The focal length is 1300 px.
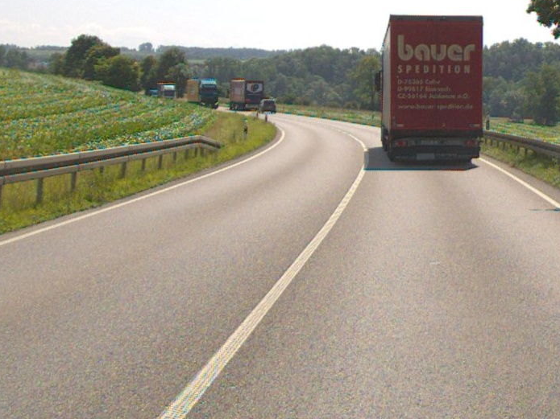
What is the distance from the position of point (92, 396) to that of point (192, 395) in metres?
0.54

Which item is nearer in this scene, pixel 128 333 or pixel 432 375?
pixel 432 375

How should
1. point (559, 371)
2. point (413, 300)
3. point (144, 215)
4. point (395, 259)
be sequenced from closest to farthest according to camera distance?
point (559, 371) < point (413, 300) < point (395, 259) < point (144, 215)

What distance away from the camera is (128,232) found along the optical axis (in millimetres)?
16724

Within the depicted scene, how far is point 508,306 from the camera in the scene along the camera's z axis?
1014 cm

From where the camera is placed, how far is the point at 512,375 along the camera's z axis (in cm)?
753

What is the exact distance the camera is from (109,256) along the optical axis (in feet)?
46.3

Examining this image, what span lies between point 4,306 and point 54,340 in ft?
5.19

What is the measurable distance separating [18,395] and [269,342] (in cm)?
204

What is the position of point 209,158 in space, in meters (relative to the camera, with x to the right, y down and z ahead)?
(-1.85, -1.29, 35.26)

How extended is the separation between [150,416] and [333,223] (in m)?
11.1

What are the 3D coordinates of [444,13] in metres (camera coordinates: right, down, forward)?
(4.32, -4.96, 34.20)

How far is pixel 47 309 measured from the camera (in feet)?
34.4

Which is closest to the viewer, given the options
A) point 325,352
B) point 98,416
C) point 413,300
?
point 98,416

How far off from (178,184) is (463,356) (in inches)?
744

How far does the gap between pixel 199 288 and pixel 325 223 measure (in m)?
6.36

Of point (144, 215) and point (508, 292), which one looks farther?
point (144, 215)

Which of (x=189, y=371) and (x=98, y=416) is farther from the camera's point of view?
(x=189, y=371)

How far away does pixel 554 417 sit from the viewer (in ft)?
21.2

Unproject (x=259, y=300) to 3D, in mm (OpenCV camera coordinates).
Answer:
(-151, 697, 10710)

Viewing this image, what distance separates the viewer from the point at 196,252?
14.2 meters

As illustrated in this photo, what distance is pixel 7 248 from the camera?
1492 centimetres

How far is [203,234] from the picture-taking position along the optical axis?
646 inches
